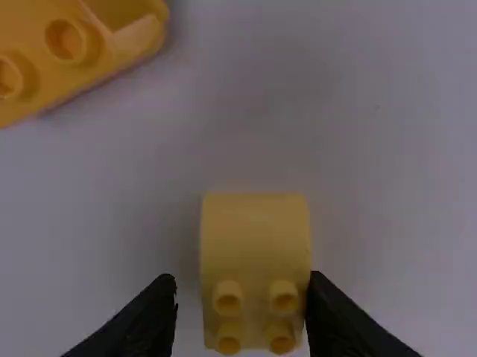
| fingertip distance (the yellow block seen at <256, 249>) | 0.025 m |
